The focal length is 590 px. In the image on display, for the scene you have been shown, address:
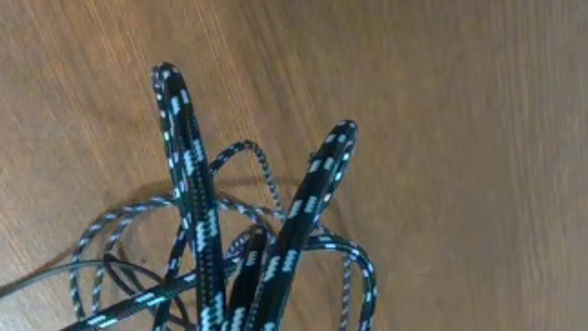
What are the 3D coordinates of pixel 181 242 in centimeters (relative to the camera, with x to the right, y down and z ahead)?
(-7.2, 4.9, 36.8)

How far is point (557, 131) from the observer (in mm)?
476

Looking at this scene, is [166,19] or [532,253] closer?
[166,19]

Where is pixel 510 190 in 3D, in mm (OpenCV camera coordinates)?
(165, 20, 475)

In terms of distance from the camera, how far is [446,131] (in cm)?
43.1

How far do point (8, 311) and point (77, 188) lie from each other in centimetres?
8.9

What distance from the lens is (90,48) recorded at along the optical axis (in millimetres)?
314

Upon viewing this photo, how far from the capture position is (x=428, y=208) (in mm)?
447

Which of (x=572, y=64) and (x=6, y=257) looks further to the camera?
(x=572, y=64)

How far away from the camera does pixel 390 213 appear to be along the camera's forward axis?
1.421 feet

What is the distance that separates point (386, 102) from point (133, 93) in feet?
0.55

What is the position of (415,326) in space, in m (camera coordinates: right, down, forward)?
(0.097, 0.130, 0.479)

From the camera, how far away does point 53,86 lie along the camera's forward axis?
311 mm

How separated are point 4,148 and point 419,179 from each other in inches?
10.91

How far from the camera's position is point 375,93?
0.40 m

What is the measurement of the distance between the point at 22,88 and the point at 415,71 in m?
0.25

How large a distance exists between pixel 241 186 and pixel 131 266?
0.09 meters

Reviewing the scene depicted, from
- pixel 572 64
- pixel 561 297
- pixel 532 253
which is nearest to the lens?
pixel 572 64

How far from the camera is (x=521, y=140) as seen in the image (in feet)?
1.52

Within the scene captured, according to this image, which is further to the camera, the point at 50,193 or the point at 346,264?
the point at 346,264

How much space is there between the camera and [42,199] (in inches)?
12.80

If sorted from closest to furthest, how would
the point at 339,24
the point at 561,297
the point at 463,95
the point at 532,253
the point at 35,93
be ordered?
the point at 35,93 → the point at 339,24 → the point at 463,95 → the point at 532,253 → the point at 561,297

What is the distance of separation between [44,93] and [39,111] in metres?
0.01
